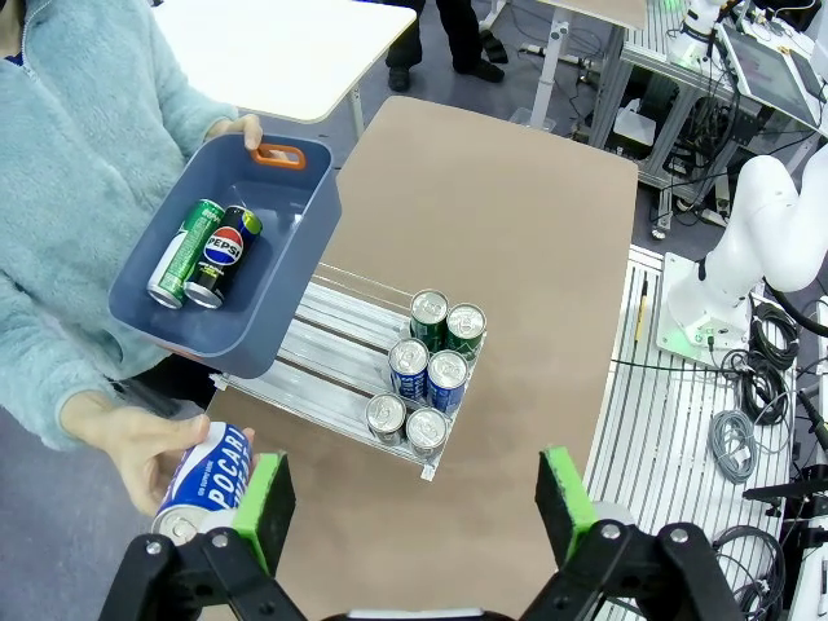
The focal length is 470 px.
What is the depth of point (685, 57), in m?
1.31
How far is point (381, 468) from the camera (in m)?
0.67
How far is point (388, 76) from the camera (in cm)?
239.7
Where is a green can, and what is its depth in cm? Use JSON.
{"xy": [430, 304], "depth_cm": 62.0}
